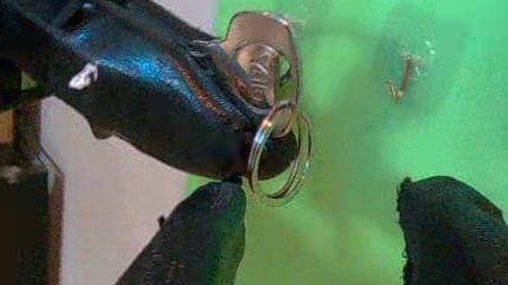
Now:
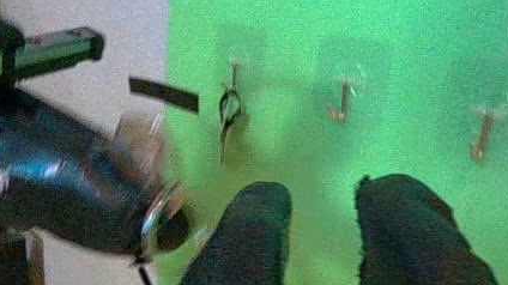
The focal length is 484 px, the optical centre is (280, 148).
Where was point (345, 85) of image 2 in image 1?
[409, 62]
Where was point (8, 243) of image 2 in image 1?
[31, 175]
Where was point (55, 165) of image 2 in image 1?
moved
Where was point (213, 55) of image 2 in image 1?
[269, 11]
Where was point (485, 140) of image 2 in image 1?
out of view
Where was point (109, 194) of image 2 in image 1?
moved
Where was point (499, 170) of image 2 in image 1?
out of view
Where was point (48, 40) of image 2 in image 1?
moved
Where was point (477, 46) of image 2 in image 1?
out of view
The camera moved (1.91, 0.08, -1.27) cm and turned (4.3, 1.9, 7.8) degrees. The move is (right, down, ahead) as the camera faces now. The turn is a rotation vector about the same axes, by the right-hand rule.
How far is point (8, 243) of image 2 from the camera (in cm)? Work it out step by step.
Same point in image 1: (31, 175)
Lens distortion: small
Without the rotation = (31, 175) rotated by (-4.3, -1.9, -7.8) degrees = (16, 248)
Shift in x = 16 - 8 = 8 px, too small to triangulate
Estimated depth ≈ 71.8 cm
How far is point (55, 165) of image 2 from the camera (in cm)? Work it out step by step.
Same point in image 1: it moved, so can't triangulate
Estimated depth ≈ 11.8 cm
